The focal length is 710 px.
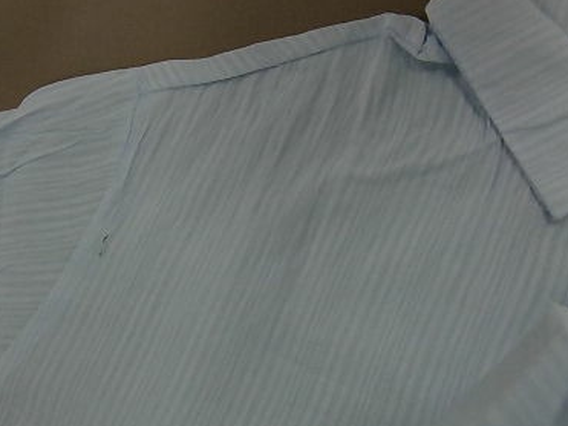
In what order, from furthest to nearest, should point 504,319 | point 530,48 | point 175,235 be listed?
point 175,235
point 530,48
point 504,319

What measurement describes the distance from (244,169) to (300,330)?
0.285 feet

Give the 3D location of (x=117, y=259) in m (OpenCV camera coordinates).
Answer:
(-0.087, 0.024, 0.366)

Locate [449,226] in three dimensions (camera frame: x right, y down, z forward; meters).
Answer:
(0.077, 0.006, 0.332)

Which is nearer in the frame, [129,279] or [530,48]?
[530,48]

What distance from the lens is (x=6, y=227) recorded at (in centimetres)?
38.5

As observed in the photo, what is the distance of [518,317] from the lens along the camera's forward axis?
316 mm

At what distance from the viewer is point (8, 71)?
407mm

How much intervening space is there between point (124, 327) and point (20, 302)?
6.3 cm

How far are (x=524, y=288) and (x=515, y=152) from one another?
6.3 centimetres

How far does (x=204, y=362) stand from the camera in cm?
34.3

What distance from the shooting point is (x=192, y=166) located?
36.8 cm

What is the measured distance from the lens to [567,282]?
31.4 centimetres

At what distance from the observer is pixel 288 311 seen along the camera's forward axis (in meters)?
0.34

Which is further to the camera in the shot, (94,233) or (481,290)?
(94,233)

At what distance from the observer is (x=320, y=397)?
0.33 metres

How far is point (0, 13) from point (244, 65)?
0.16 meters

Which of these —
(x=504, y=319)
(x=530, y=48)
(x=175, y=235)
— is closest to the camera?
(x=504, y=319)

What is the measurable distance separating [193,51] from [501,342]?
0.21m

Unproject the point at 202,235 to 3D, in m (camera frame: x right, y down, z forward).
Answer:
(-0.041, 0.011, 0.358)

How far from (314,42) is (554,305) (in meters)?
0.17

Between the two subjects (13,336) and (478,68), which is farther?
(13,336)

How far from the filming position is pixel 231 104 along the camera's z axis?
370mm
